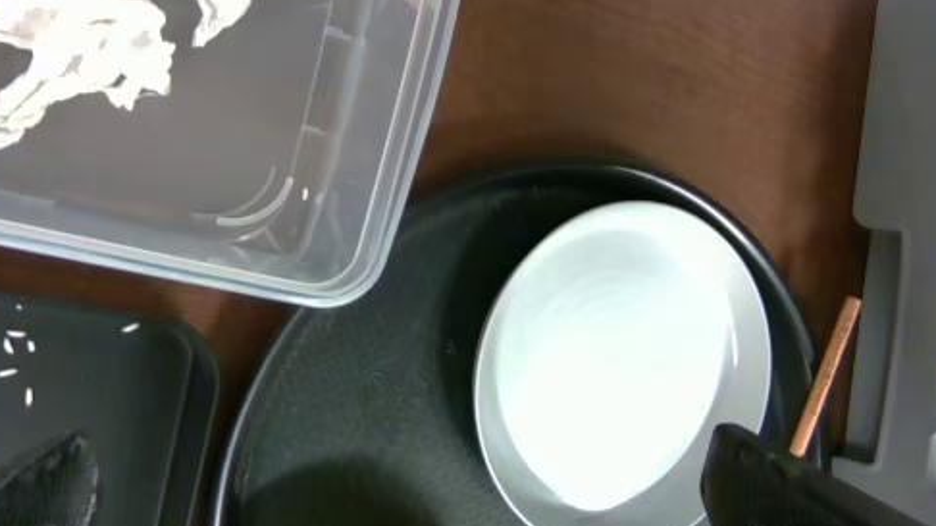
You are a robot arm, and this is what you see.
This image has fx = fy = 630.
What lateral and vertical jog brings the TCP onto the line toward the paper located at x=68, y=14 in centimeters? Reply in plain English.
12.3cm to the left and 4.6cm up to line up with the paper located at x=68, y=14.
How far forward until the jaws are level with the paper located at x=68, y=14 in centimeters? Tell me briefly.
16.9cm ahead.
